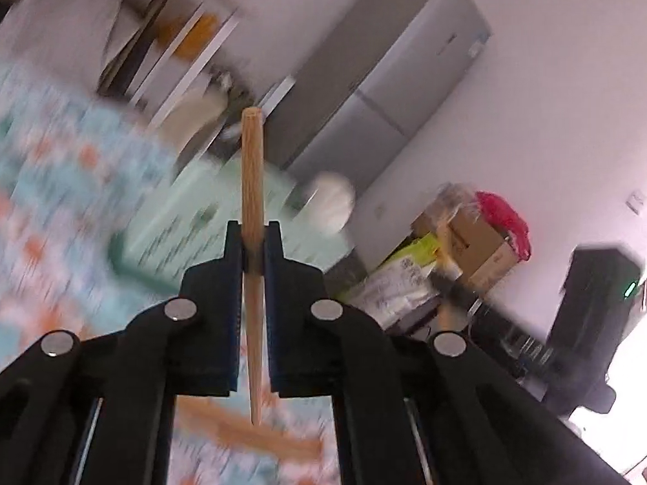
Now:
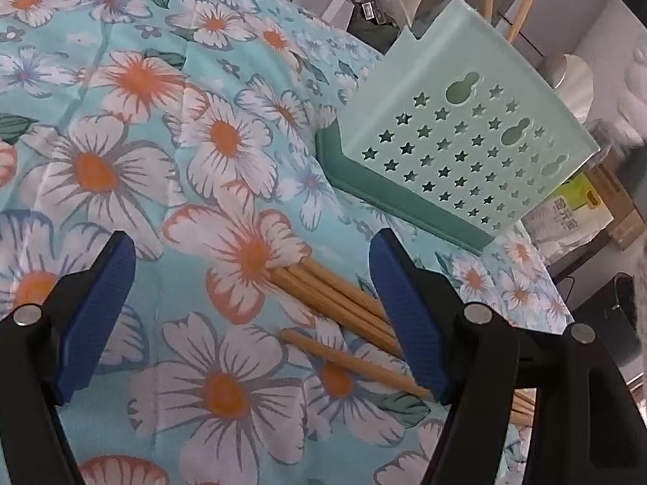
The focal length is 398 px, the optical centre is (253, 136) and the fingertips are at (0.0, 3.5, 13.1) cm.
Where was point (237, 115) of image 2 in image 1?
[47, 229]
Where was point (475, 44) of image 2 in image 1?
[213, 184]
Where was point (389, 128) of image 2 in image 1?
[157, 237]
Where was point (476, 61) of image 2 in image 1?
[216, 194]
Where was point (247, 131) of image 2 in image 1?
[53, 241]
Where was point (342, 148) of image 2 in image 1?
[126, 251]
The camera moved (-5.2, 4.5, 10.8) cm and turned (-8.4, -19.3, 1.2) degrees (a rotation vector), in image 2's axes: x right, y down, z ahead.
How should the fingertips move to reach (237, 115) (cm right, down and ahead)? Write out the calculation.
Same point in image 1: (47, 229)
Lens distortion: too large to triangulate
Depth by eye: about 21.6 cm
Right of the camera = (x - centre x) * depth / focal length = (237 - 253) * 21.6 / 398 = -0.9 cm
Down from the camera = (y - centre y) * depth / focal length = (115 - 136) * 21.6 / 398 = -1.1 cm
From the fingertips = (right, down, depth) - fingertips = (-0.9, -1.1, 21.6) - (0.0, 3.5, 13.1) = (-0.9, -4.6, 8.5) cm
If I closed now, would that point be between the fingertips? no
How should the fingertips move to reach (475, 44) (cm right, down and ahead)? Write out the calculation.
Same point in image 1: (213, 184)
Lens distortion: too large to triangulate
Depth by eye: about 19.0 cm
Right of the camera: about 12.2 cm
Down from the camera: about -5.0 cm
From the fingertips = (right, down, depth) - fingertips = (12.2, -5.0, 19.0) - (0.0, 3.5, 13.1) = (12.2, -8.5, 5.9) cm
If I closed now, would that point be between the fingertips? no
